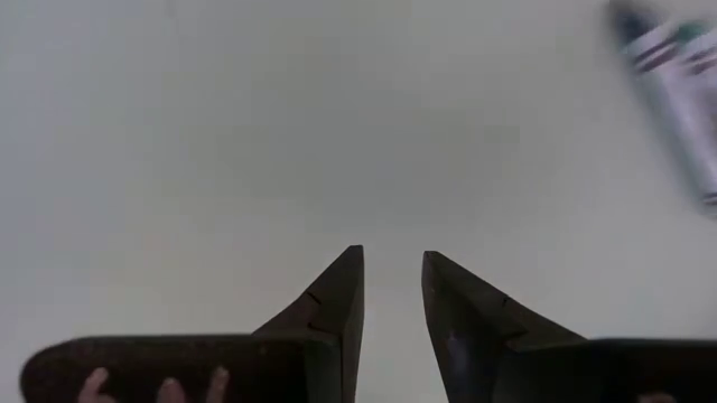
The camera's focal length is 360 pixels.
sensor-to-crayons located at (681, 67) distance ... 5.0 inches
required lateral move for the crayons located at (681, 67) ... Right
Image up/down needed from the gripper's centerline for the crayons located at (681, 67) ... Up
